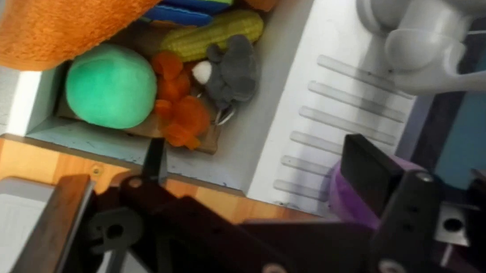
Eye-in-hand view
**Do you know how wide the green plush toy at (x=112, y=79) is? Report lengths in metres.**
About 0.065m.

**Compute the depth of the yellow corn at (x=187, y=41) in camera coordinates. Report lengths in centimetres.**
About 26.2cm.

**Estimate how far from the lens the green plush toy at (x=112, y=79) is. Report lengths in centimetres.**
About 22.8cm.

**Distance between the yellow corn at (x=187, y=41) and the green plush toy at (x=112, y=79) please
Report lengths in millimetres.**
About 70mm.

